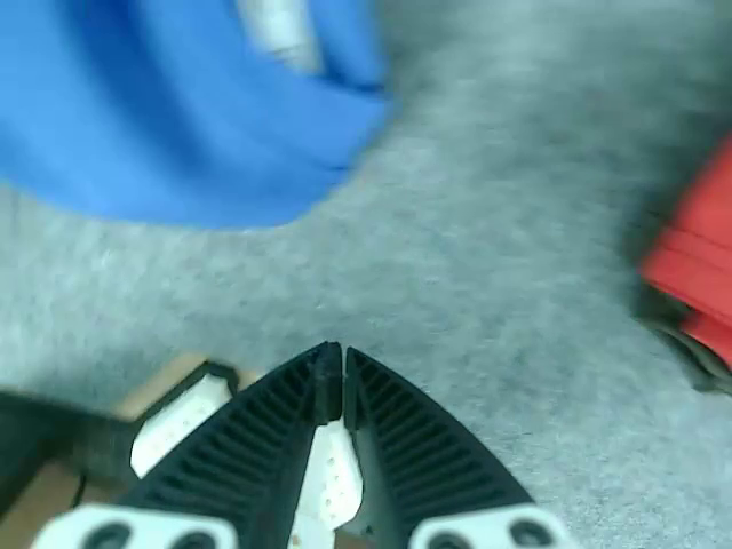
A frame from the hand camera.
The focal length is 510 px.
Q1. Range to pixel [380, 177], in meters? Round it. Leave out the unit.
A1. 0.19

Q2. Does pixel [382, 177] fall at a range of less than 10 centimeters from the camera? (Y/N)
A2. N

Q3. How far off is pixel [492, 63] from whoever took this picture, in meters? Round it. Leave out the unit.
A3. 0.17

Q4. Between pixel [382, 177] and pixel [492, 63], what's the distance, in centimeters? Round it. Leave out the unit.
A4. 5

